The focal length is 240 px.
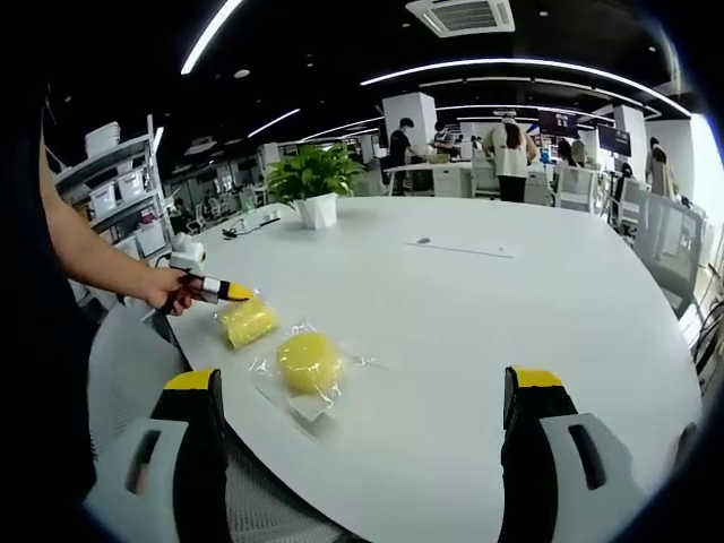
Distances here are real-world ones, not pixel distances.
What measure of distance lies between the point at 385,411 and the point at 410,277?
30.0 cm

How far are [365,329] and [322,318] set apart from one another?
8.4cm

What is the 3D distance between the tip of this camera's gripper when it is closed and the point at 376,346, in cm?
20.2

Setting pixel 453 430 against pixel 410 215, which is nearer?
pixel 453 430

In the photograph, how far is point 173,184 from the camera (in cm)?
430.5

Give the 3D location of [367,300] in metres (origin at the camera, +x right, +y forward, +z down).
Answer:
(0.006, 0.431, 0.059)

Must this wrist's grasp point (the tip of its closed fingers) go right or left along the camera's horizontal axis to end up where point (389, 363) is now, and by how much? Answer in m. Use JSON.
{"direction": "right", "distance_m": 0.022}

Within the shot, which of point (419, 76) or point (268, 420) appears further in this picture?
point (419, 76)

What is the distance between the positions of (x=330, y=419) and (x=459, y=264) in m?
0.41

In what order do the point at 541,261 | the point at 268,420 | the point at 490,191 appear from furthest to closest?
1. the point at 490,191
2. the point at 541,261
3. the point at 268,420

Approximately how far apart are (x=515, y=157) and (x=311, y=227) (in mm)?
2322

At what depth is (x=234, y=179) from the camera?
5.43 metres

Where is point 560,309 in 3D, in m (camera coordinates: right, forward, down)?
(0.333, 0.298, 0.071)

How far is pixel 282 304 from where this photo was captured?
45.6 cm

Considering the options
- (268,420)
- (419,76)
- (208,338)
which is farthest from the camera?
(419,76)

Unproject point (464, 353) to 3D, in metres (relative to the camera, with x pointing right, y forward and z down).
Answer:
(0.132, 0.279, 0.112)

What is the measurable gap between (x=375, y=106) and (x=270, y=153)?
2964mm

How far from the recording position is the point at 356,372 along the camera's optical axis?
28.3cm

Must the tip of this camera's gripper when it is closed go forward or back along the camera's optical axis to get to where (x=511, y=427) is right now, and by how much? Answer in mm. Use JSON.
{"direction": "back", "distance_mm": 65}

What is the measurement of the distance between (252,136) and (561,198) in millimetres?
6848

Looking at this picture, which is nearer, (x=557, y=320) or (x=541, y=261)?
(x=557, y=320)

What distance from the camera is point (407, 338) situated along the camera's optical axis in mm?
324

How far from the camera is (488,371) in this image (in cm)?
24.2

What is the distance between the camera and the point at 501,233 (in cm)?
62.9

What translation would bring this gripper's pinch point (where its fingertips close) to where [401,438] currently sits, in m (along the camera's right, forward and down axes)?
(0.026, 0.063, 0.114)

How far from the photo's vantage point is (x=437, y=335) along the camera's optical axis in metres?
0.32

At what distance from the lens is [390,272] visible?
51.6cm
